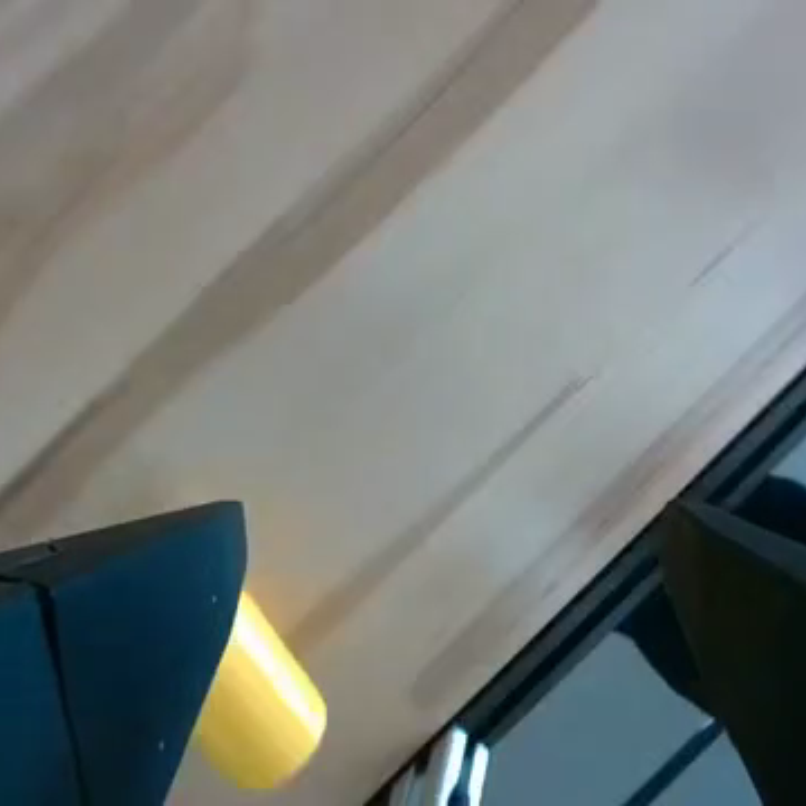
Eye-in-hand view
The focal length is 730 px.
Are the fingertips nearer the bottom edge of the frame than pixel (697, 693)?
No
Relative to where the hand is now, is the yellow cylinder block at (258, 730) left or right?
Left
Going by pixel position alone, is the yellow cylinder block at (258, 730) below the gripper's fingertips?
Yes
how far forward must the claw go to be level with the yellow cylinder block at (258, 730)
1 in
